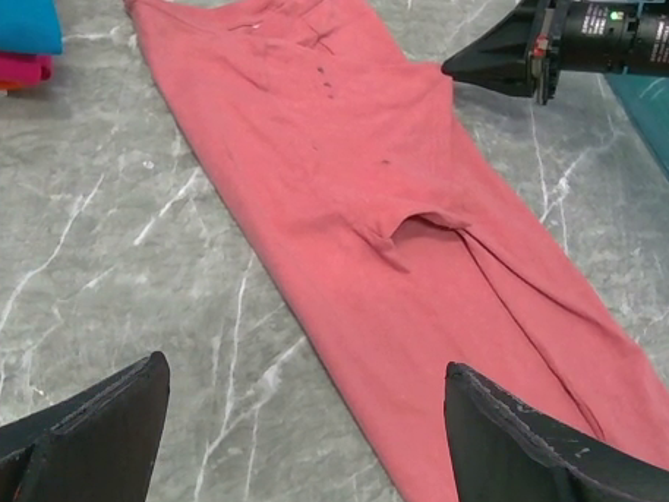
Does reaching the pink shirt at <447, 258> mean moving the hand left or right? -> right
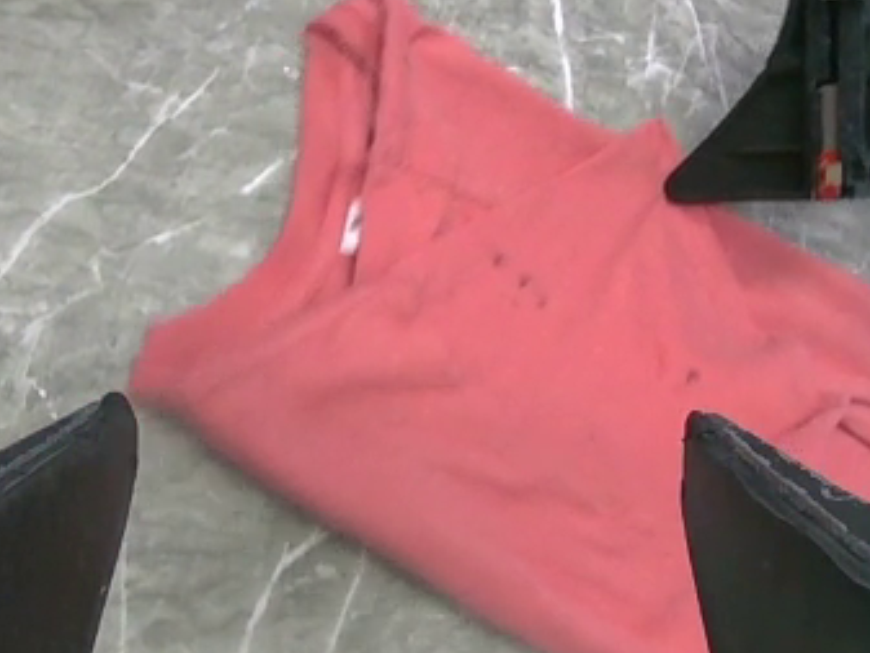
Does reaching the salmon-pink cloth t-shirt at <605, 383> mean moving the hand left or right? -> right
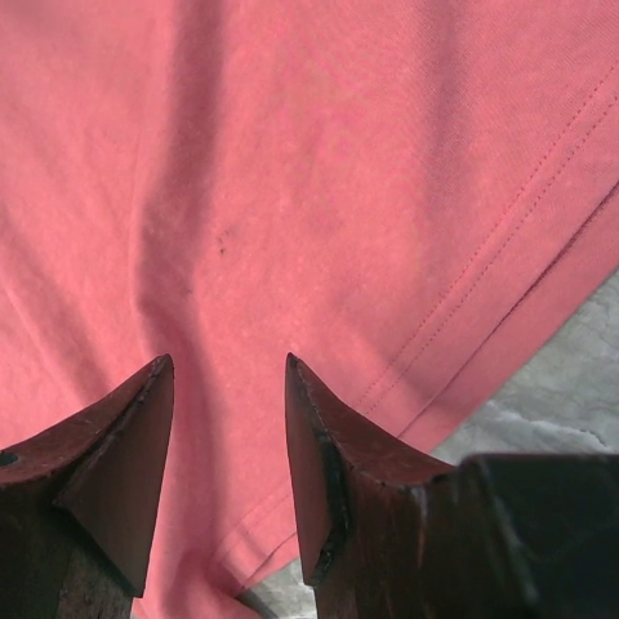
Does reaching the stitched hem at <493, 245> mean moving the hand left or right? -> right
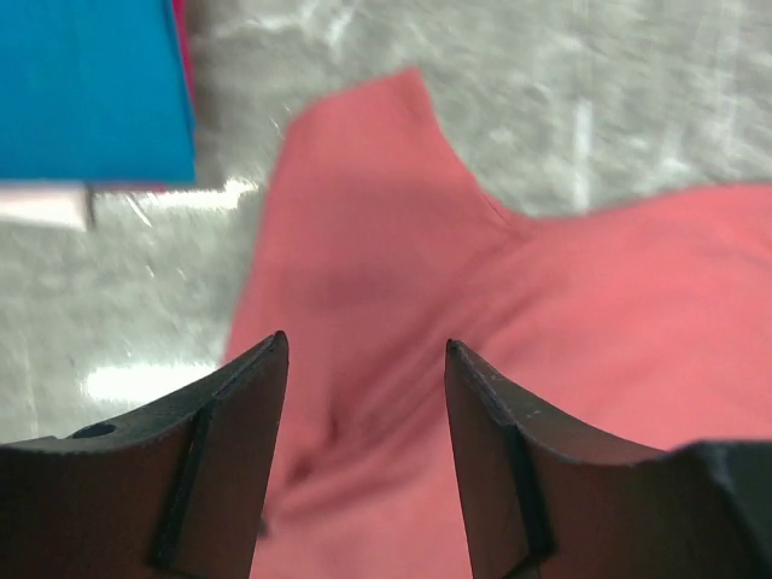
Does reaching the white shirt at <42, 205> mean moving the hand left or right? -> left
